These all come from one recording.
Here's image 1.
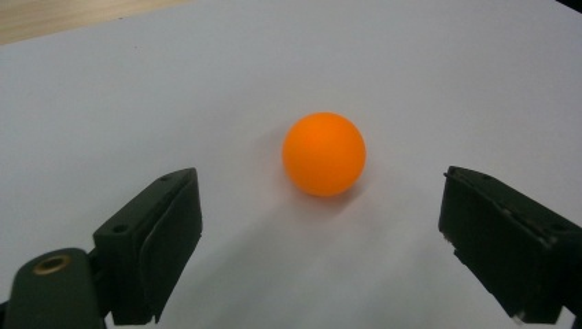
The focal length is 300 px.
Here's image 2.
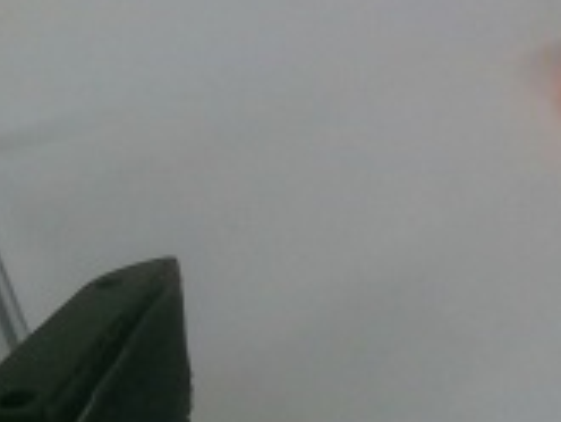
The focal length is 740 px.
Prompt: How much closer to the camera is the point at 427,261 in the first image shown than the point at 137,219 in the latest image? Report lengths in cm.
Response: 8.3 centimetres.

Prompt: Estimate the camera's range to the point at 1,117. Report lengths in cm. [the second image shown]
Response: Roughly 24.6 centimetres.

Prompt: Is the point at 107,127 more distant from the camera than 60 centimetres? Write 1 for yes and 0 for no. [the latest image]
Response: 0

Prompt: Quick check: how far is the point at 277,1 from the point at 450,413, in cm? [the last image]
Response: Roughly 17.4 centimetres.

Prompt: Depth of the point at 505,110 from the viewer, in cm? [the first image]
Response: Roughly 21.2 centimetres.

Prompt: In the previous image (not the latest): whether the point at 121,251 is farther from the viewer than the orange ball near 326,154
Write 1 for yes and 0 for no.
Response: 0

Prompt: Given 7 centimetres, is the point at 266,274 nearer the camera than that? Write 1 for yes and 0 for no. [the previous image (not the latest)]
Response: 0

